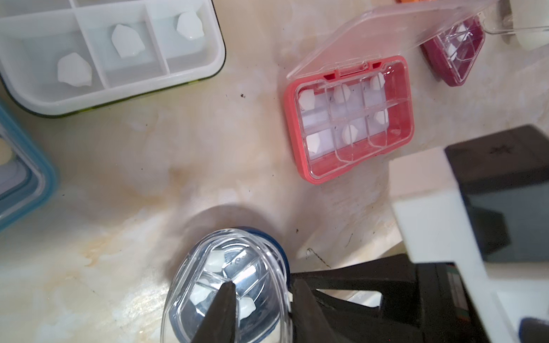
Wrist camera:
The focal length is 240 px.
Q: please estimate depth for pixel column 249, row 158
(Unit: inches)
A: 6.1 in
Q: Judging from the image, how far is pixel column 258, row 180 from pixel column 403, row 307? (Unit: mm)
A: 109 mm
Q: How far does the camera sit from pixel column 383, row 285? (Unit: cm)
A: 14.3 cm
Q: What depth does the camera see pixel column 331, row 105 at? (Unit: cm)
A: 17.8 cm
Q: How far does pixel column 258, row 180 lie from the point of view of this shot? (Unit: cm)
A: 16.0 cm
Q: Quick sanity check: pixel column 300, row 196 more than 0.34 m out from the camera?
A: No
